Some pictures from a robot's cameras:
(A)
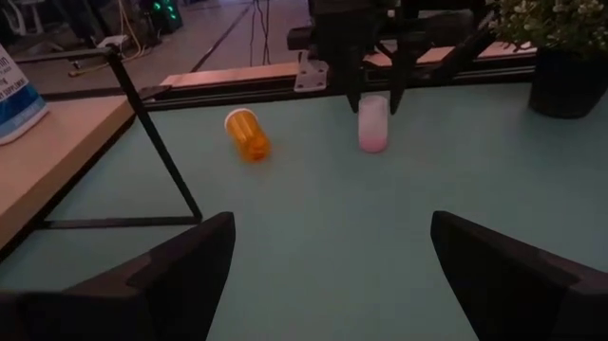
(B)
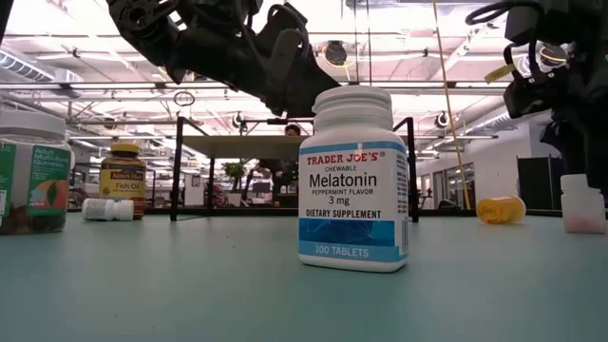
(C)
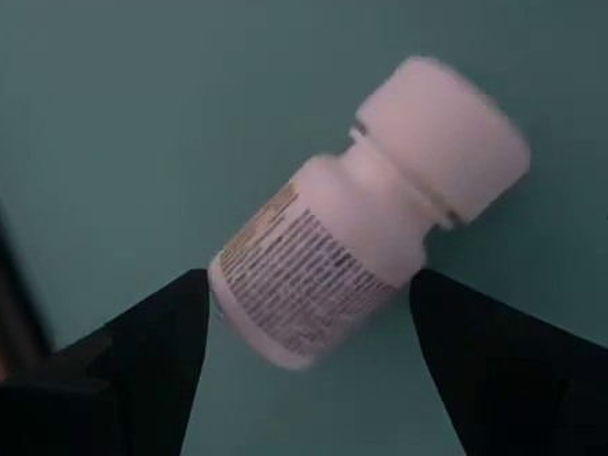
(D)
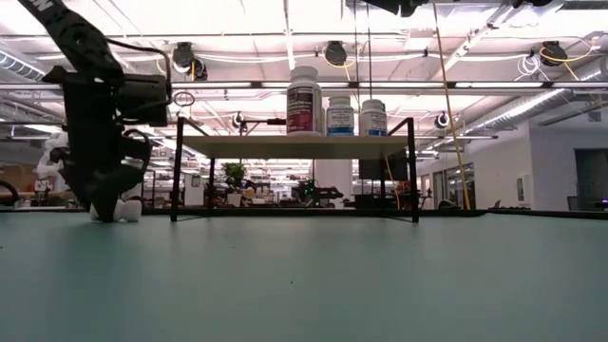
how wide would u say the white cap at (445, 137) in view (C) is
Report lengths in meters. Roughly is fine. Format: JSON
{"estimate_m": 0.02}
